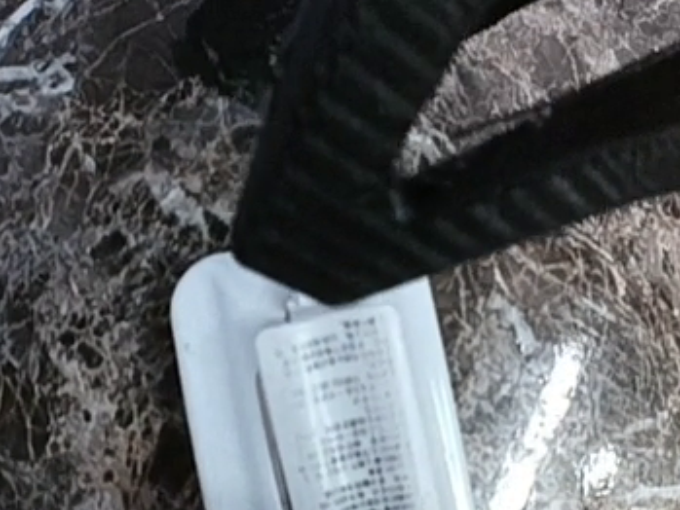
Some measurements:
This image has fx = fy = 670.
- Let me know the depth of point x=78, y=333. Reply in plain English.
- Approximately 4.9in.
- Guess how far point x=532, y=438 is from the lens. Reply in plain English.
- That's 5.5in.
- What's the 3D distance point x=353, y=279 to point x=168, y=421? Reply in plain English.
- Close to 2.9in.
- Distance from camera to point x=589, y=18 minus distance to point x=230, y=468: what is it? Reply in plain English.
- About 2.6in.
